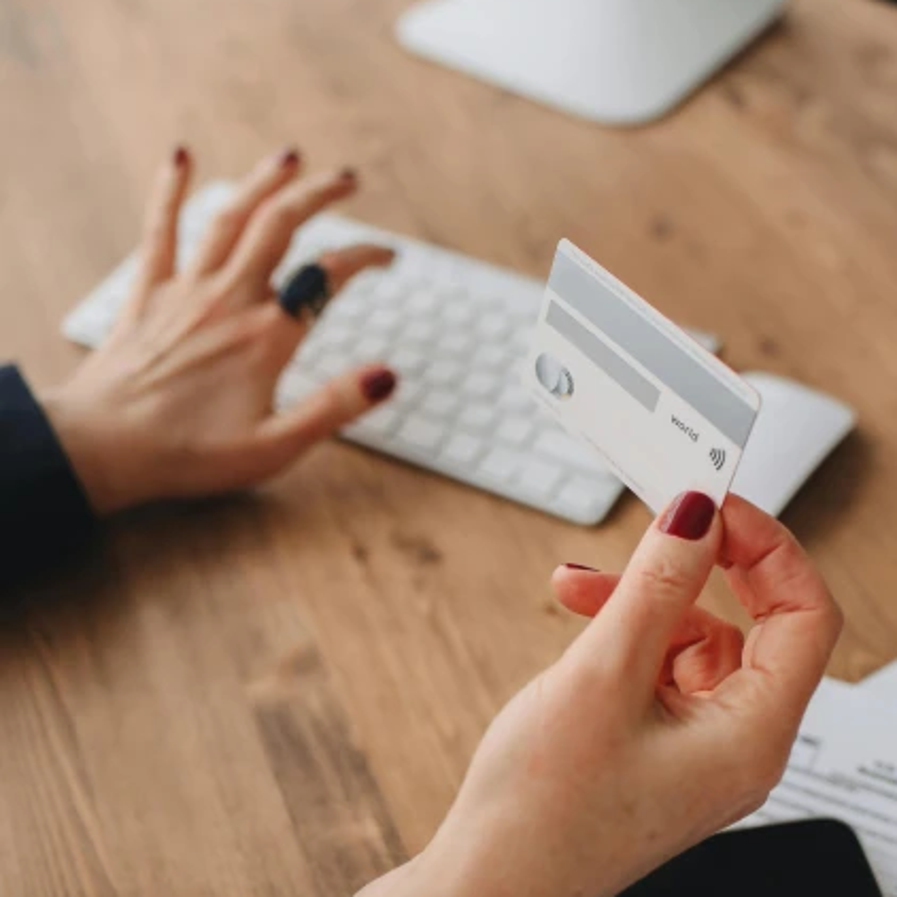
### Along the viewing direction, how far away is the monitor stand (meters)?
Approximately 1.105 meters

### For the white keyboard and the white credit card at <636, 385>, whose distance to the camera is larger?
The white keyboard

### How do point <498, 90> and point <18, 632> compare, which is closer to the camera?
Point <18, 632>

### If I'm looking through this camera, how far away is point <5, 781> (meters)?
Approximately 0.739 meters

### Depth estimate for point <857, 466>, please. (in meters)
Approximately 0.857 meters

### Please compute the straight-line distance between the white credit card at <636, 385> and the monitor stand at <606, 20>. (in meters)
Approximately 0.497 meters

